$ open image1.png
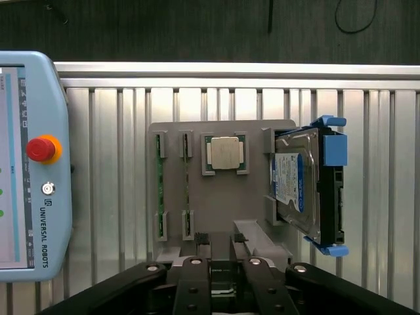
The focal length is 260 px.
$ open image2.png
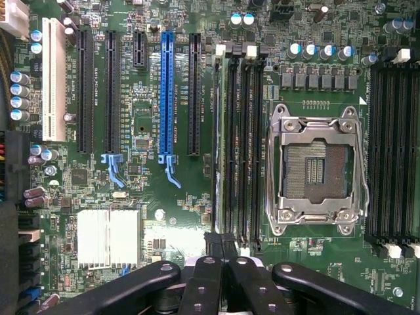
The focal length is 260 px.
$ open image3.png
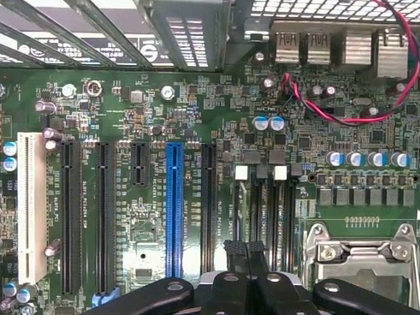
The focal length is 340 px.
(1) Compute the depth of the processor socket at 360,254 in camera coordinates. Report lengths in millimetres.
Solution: 202 mm.
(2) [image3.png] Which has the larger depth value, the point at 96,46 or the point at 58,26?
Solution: The point at 96,46.
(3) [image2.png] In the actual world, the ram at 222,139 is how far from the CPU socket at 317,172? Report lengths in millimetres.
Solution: 80 mm.
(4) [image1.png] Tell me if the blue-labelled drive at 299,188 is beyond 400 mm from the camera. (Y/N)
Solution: N.
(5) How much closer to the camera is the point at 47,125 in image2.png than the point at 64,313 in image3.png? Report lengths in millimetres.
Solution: 33 mm.
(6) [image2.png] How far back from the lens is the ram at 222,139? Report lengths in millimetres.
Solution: 200 mm.
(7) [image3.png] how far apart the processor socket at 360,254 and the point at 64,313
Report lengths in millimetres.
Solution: 186 mm.
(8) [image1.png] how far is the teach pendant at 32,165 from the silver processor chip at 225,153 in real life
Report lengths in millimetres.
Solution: 248 mm.
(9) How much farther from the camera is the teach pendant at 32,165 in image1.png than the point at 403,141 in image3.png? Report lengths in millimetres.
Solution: 122 mm.
